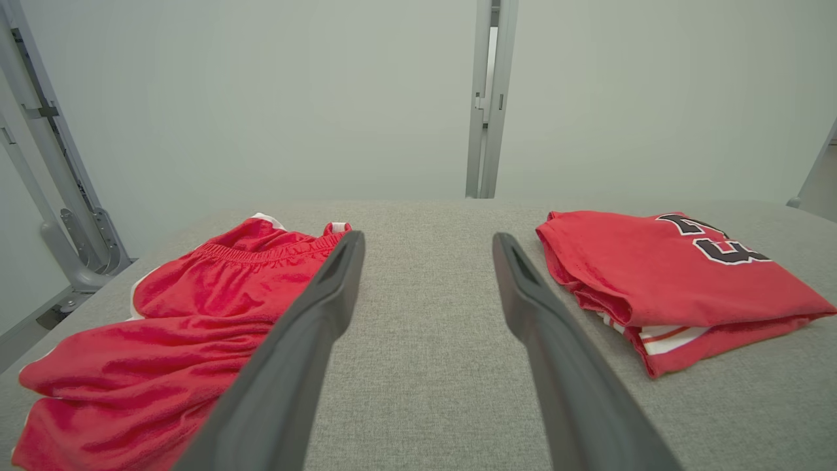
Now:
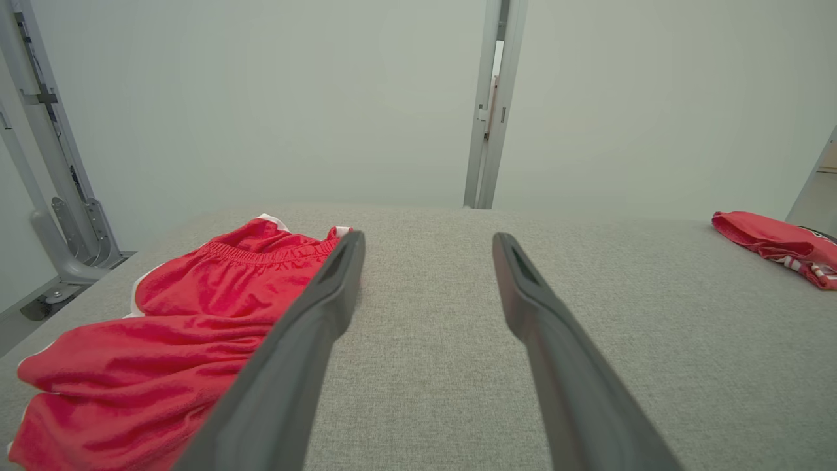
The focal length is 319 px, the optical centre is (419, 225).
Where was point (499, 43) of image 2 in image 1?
[493, 29]
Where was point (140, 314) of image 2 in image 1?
[139, 317]
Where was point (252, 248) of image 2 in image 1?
[248, 248]
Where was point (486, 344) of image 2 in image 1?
[484, 333]
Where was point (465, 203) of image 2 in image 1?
[468, 192]
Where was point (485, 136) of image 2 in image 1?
[484, 125]
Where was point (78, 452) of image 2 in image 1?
[77, 454]
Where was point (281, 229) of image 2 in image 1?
[276, 227]
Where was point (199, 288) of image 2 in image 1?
[194, 289]
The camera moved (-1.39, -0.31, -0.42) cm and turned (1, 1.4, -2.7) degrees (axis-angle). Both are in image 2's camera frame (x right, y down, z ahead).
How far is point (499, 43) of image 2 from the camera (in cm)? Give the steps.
Match in image 1: (493, 29)
Lens distortion: small
Without the rotation = (493, 29) rotated by (-1, -1.4, 2.7) degrees = (493, 41)
Disparity in x = 493 - 499 = -6 px, too small to triangulate
Estimated depth: about 70.4 cm
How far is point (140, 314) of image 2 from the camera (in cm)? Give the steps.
Match in image 1: (139, 317)
Lens distortion: too large to triangulate
Estimated depth: about 26.8 cm
